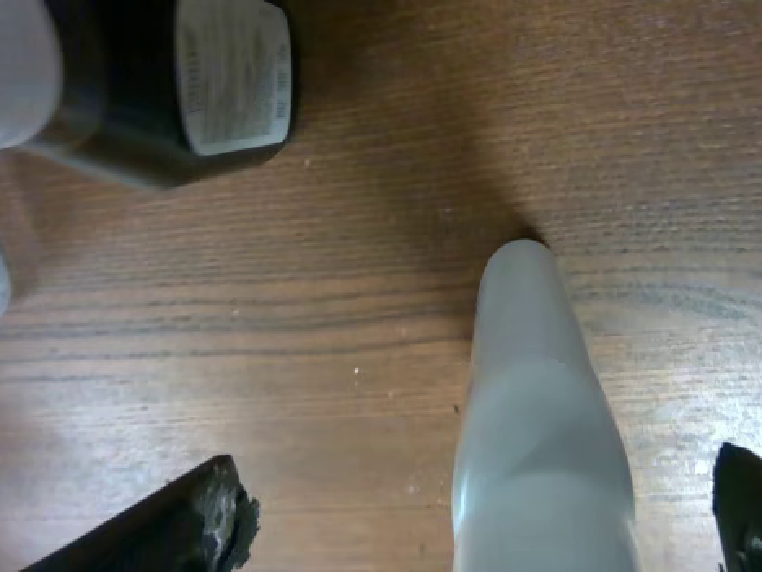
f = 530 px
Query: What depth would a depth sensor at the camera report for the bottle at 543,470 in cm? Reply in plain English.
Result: About 9.0 cm from the camera.
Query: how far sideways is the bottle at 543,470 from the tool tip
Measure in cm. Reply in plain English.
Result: About 1.5 cm to the right, I think.
